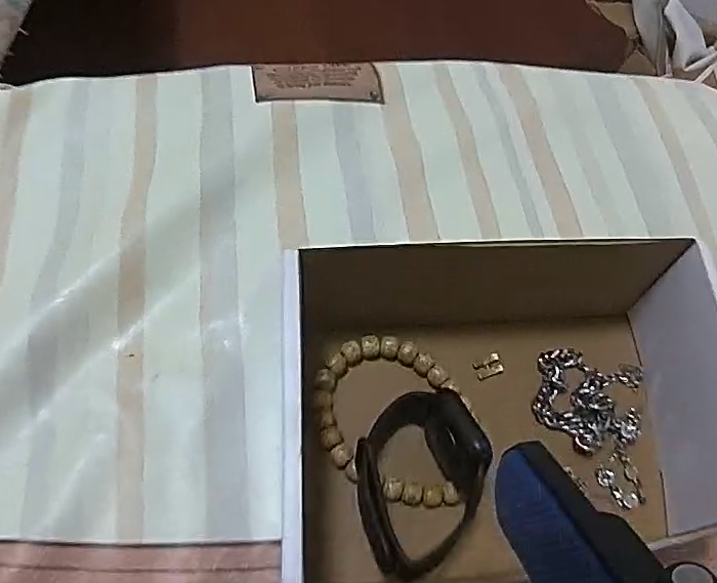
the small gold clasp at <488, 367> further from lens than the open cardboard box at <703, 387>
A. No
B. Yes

B

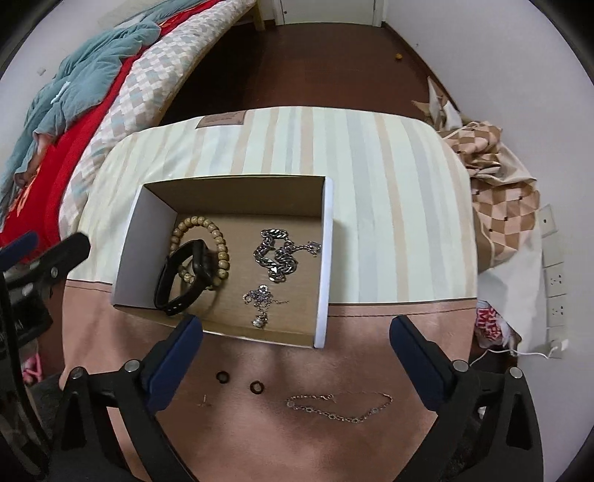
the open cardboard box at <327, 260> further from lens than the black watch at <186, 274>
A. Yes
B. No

B

